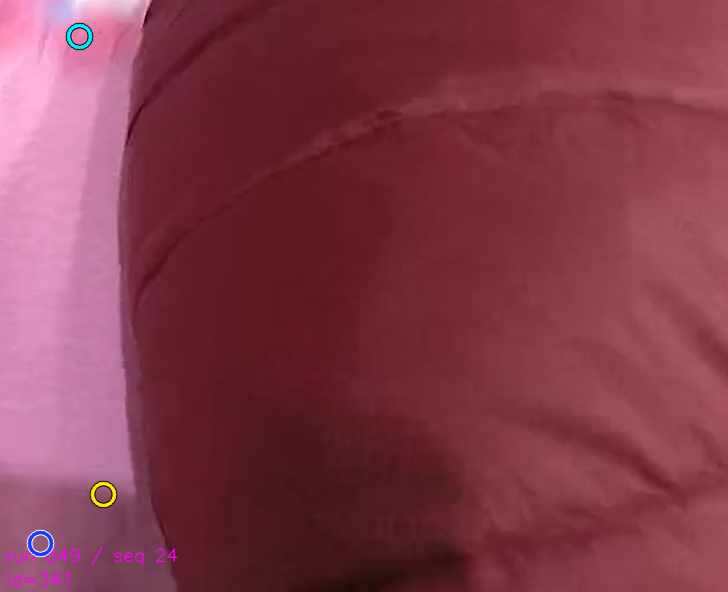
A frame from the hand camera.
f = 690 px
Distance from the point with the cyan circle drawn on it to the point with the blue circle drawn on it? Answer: ~16.4 cm
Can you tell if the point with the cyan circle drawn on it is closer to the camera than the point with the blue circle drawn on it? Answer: no
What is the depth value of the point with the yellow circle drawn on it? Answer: Approximately 13.8 cm.
